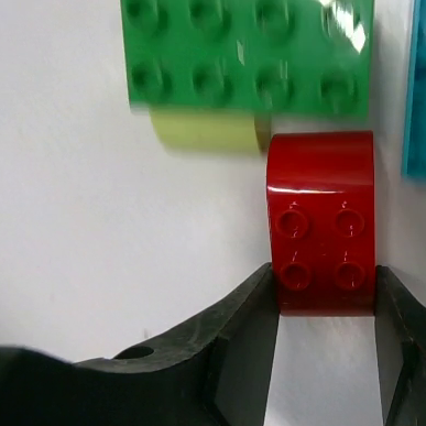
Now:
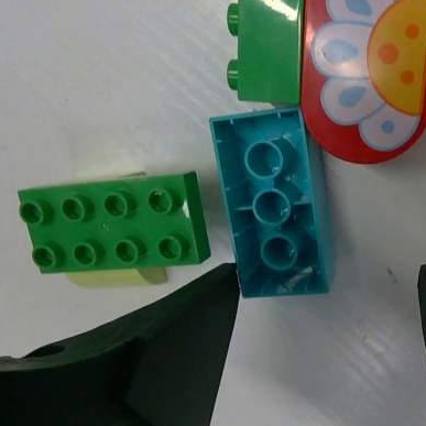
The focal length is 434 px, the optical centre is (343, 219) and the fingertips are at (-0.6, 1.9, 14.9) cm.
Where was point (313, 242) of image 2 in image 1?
out of view
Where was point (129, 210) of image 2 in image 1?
[289, 29]
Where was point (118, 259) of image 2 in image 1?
[255, 97]
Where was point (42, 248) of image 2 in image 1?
[144, 64]
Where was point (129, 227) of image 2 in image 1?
[278, 54]
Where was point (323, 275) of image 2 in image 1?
out of view
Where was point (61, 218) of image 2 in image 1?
[180, 25]
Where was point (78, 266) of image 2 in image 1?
[193, 101]
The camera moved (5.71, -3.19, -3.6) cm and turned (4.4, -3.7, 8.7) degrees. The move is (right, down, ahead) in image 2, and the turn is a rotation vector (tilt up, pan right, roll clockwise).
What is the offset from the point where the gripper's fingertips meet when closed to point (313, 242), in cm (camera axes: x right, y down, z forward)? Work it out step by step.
Match in image 1: out of view, so can't triangulate
Estimated depth ~ 14.7 cm
Right of the camera = (x - centre x) * depth / focal length = (313 - 343) * 14.7 / 434 = -1.0 cm
Down from the camera = (y - centre y) * depth / focal length = (242 - 219) * 14.7 / 434 = 0.8 cm
From the fingertips = (right, down, depth) - fingertips = (-1.0, 0.8, 14.7) - (-0.6, 1.9, 14.9) = (-0.4, -1.1, -0.2) cm
Would the fingertips close on that exact spot? maybe
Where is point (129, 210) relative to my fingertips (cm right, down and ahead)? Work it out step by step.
Match in image 1: (289, 29)
Lens distortion: small
With the camera's turn undone = (289, 29) rotated by (-4.4, 3.7, -8.7) degrees = (294, 76)
Parallax in x = 294 - 129 = 165 px
Pixels from centre = 294 - 343 = -49 px
Depth = (focal length * move right - pixels from centre * move ahead) / parallax = (434 * 5.71 - (-49) * (-3.6)) / 165 = (2478.14 - 176.4) / 165 = 2301.74 / 165 = 13.9 cm
Right of the camera = (x - centre x) * depth / focal length = (129 - 343) * 13.9 / 434 = -6.9 cm
Down from the camera = (y - centre y) * depth / focal length = (210 - 219) * 13.9 / 434 = -0.3 cm
From the fingertips = (right, down, depth) - fingertips = (-6.9, -0.3, 13.9) - (-0.6, 1.9, 14.9) = (-6.3, -2.2, -1.0) cm
Would the fingertips close on that exact spot? no
